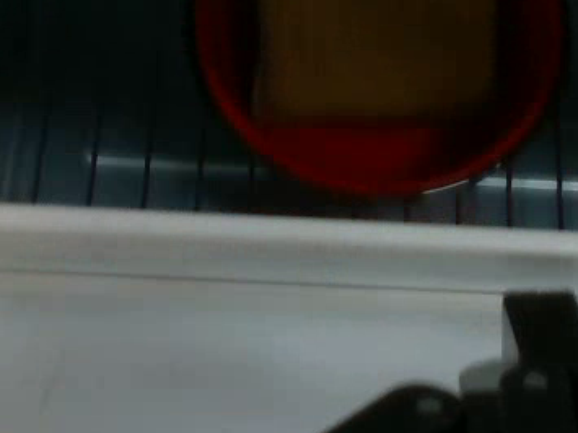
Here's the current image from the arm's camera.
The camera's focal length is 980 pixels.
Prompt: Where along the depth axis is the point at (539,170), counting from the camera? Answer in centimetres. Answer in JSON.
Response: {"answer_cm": 49.0}

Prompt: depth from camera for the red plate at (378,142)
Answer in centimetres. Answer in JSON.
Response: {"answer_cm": 44.6}

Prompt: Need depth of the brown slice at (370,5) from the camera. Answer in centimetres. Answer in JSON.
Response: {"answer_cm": 43.4}

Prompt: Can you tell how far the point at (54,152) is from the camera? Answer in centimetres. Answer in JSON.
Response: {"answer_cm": 46.2}

